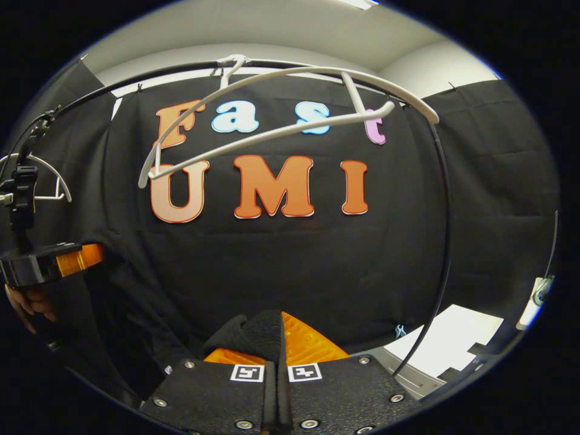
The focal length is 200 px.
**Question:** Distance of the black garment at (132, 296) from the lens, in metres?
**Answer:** 0.622

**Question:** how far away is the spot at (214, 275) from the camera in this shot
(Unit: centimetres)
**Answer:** 77.1

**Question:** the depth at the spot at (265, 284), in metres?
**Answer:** 0.816

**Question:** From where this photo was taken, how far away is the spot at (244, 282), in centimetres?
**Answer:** 79.7

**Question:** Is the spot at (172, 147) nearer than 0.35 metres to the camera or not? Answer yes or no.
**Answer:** No

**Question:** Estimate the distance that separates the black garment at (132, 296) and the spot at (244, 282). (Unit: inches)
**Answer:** 23.1

